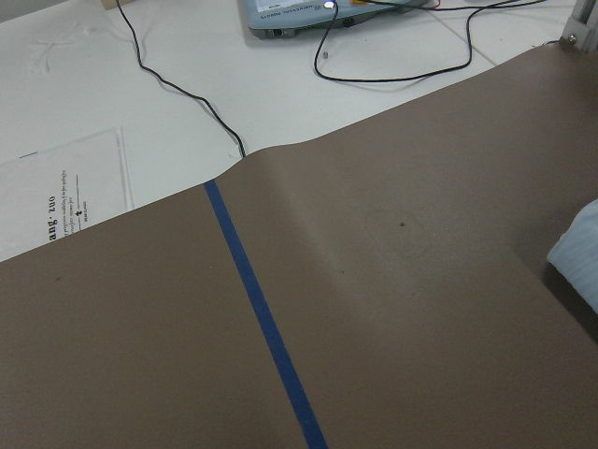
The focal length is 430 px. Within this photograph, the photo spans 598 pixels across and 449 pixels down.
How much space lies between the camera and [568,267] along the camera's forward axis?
0.273 meters

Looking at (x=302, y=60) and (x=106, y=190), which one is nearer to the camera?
(x=106, y=190)

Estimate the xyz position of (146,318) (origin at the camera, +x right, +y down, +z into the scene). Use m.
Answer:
(-0.108, 0.064, 0.306)

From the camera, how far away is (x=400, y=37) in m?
0.641

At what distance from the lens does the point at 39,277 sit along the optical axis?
33.7 cm

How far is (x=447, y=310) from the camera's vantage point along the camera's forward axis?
0.284 m

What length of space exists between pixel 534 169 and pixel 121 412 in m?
0.345

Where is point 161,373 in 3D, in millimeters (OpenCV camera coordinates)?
(-90, 95, 282)

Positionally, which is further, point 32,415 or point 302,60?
point 302,60

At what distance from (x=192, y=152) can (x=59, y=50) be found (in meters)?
0.380

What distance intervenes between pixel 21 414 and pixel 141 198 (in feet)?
0.924

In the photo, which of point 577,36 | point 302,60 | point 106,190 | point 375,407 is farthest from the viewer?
point 302,60

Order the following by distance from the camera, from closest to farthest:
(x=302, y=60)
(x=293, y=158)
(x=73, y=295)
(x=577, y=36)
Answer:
(x=73, y=295)
(x=293, y=158)
(x=577, y=36)
(x=302, y=60)

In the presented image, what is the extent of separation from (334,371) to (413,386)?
0.047 m

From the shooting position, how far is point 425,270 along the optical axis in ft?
0.993

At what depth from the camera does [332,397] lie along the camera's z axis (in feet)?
0.857

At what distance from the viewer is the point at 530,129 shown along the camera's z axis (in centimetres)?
36.7

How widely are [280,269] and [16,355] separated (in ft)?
0.635

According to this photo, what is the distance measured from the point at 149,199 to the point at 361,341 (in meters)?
0.335

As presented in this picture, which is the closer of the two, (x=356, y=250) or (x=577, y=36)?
(x=356, y=250)

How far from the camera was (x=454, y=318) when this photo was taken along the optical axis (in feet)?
0.920

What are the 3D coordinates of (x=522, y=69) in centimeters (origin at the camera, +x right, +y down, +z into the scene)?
(21.1, -14.9, 40.9)

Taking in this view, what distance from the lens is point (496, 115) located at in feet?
1.248
